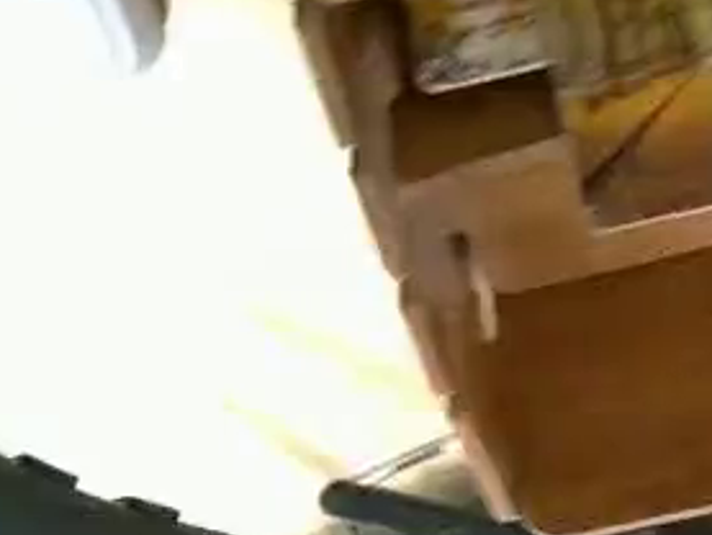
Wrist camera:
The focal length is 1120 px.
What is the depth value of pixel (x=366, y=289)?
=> 0.373 m
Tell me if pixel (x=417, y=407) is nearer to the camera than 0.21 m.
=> no
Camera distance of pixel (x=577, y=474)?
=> 0.258 m
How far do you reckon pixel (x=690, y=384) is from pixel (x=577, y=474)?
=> 0.034 m
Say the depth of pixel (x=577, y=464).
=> 0.259 m
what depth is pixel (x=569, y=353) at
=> 0.272 m
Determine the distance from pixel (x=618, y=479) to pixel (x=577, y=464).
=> 0.011 m
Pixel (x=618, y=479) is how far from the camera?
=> 0.252 m
